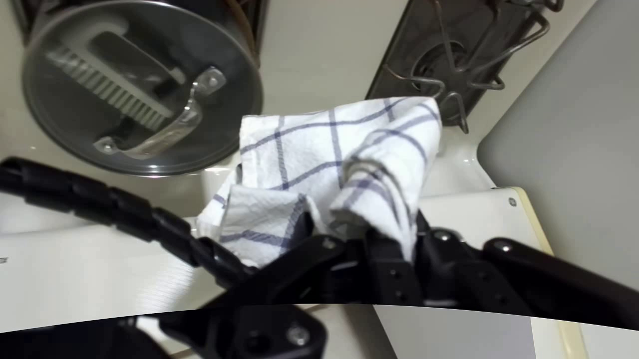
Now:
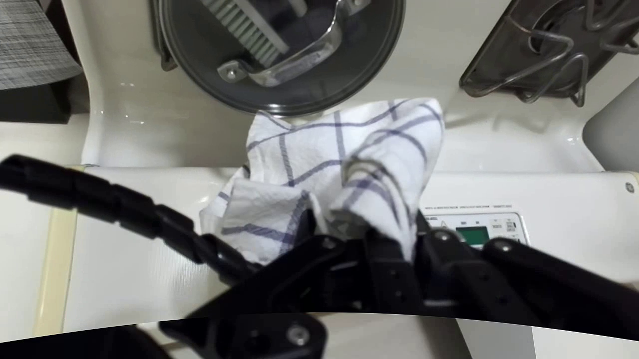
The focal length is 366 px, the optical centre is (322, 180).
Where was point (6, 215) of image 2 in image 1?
out of view
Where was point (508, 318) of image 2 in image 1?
on the gripper
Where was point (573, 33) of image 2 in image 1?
[444, 75]
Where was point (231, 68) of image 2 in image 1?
[107, 142]
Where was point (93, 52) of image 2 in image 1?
out of view
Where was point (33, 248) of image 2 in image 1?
out of view
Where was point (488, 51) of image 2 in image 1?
[377, 93]
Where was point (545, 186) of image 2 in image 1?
[439, 208]
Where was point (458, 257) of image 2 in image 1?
on the gripper
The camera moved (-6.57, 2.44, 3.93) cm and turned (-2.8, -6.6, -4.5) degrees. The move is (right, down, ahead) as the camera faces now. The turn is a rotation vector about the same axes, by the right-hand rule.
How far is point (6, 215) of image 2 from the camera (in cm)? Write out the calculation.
In image 1: out of view, so can't triangulate
Depth by eye ≈ 39.7 cm
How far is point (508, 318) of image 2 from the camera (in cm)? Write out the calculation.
In image 1: it moves with the camera, so can't triangulate
Depth by eye ≈ 7.9 cm
